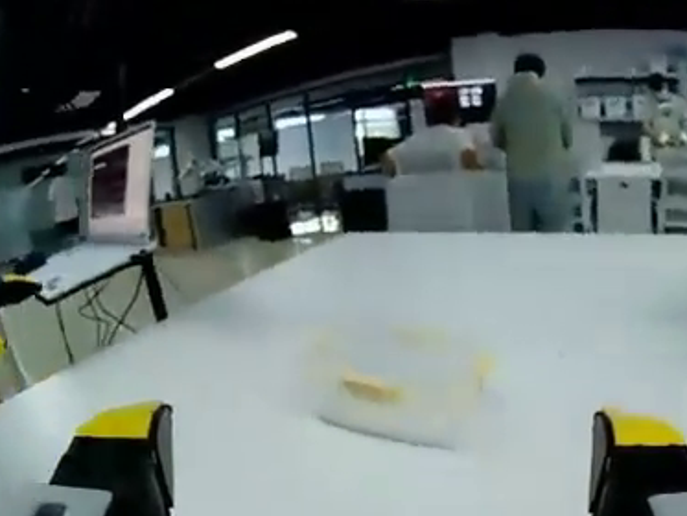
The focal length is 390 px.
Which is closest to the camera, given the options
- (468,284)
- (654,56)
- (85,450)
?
(85,450)

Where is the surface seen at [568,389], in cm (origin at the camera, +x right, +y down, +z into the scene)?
(23.4, 14.3, 34.8)

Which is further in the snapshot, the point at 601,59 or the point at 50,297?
the point at 601,59

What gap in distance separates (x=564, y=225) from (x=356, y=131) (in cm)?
380.3

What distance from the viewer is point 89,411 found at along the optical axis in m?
0.420

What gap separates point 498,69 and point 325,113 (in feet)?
8.523

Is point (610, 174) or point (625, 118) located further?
point (625, 118)

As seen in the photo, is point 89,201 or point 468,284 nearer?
point 468,284

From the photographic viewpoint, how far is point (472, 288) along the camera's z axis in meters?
0.675

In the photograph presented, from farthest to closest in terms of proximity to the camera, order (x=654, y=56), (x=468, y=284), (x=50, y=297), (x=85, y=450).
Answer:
1. (x=654, y=56)
2. (x=468, y=284)
3. (x=50, y=297)
4. (x=85, y=450)

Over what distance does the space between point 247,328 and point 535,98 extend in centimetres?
217.2

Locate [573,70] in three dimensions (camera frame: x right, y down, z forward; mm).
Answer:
(2941, -2417, 3986)

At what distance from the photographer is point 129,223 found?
0.734 m

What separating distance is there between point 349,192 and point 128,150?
4169mm

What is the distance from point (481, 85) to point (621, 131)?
247.6cm

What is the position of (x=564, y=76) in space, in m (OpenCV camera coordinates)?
(2.830, -2.351, 4.073)

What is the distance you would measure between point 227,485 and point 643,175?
2.833 m

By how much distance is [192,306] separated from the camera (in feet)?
2.592

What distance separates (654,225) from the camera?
82.10 inches

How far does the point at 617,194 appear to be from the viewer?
216.3 cm

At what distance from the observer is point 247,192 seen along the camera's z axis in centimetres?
523.4

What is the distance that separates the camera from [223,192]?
16.744 ft

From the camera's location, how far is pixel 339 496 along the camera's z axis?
279 mm
